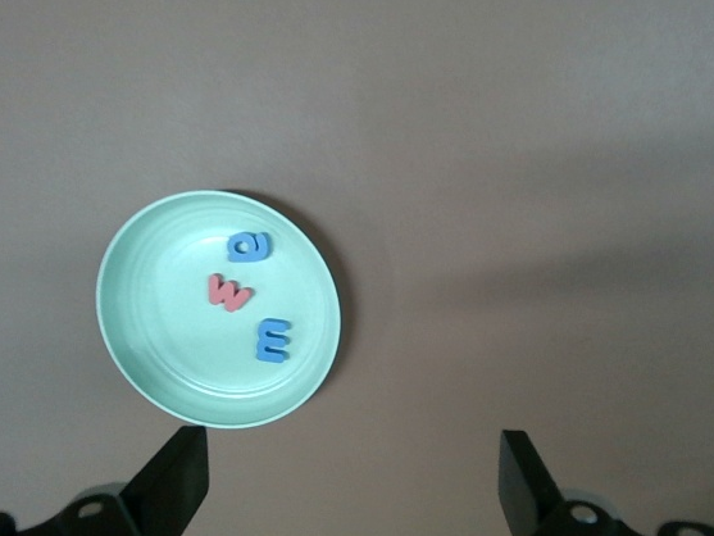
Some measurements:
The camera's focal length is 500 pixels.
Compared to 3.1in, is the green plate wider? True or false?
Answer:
True
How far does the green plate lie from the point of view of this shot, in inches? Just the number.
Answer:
16.8
